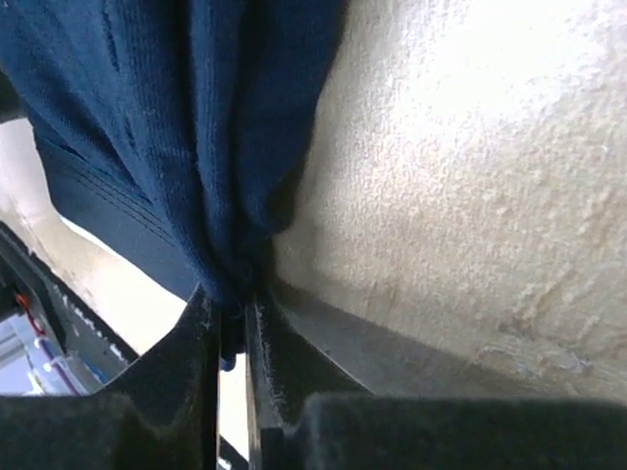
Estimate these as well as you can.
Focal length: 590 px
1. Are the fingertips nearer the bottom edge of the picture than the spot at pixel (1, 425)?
no
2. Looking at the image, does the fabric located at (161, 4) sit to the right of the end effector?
no
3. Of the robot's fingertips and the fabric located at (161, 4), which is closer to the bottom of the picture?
the robot's fingertips
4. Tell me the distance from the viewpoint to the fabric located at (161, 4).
3.4 inches
